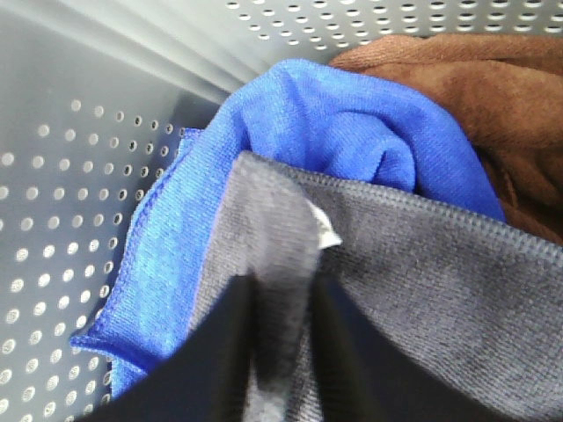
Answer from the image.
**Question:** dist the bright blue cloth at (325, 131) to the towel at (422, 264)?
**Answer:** 5.7 centimeters.

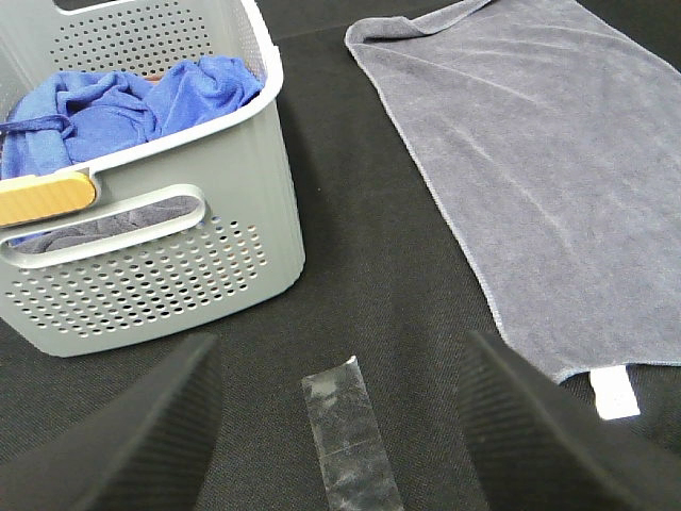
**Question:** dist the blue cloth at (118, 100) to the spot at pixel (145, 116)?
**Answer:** 3.6 centimeters.

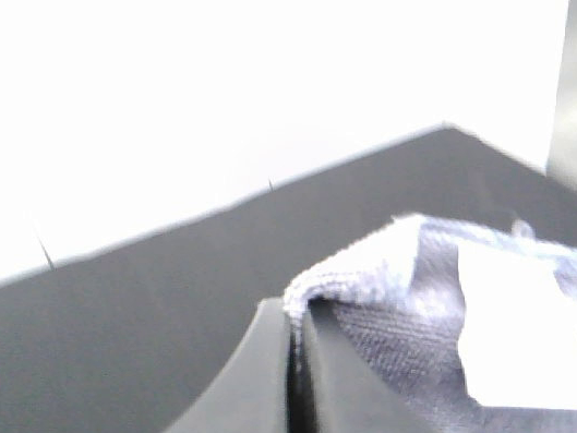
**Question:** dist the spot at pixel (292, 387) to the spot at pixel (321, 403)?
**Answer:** 2.8 centimeters.

